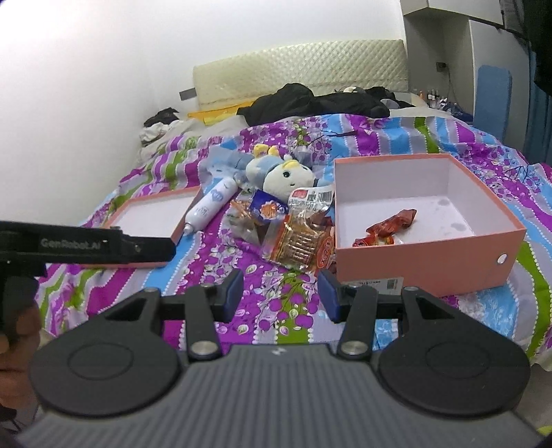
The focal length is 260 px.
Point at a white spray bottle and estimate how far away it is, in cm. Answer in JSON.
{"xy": [200, 215], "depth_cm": 61.9}
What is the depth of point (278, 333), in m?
0.342
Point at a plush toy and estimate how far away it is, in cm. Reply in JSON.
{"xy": [275, 174], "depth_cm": 62.0}
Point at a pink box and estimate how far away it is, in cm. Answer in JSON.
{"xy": [461, 244], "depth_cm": 27.4}
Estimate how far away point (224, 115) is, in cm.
181.3
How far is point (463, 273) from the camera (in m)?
0.296
